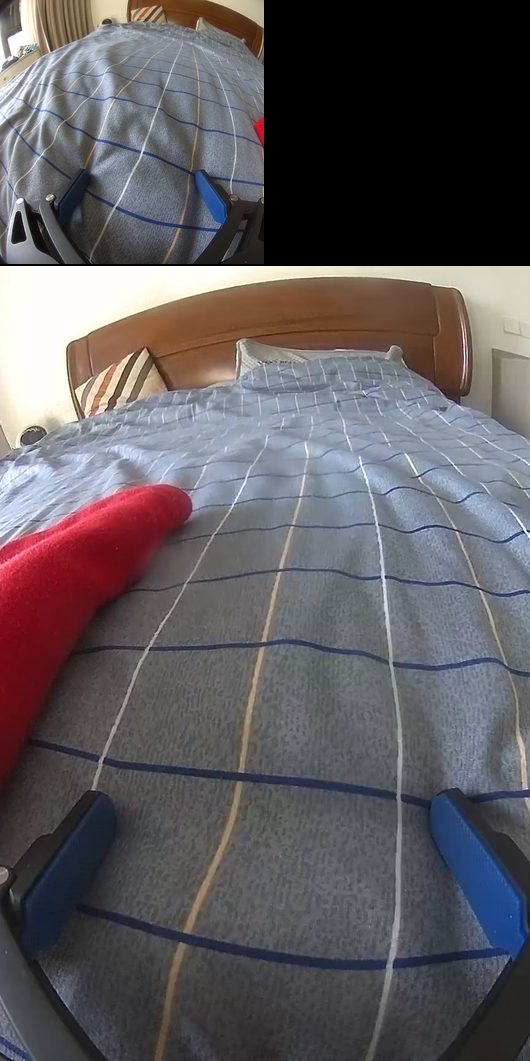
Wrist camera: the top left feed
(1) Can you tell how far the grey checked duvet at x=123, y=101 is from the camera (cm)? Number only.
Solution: 13.6
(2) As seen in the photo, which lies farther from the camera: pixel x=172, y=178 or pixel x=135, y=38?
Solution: pixel x=135, y=38
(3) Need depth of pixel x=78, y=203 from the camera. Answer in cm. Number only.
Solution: 7.5
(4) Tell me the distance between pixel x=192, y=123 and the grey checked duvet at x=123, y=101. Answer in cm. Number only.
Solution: 7.8
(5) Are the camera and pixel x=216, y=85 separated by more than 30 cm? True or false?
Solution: False.
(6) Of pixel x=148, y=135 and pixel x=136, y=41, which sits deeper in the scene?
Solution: pixel x=136, y=41
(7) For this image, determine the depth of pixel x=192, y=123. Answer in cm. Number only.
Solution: 11.3
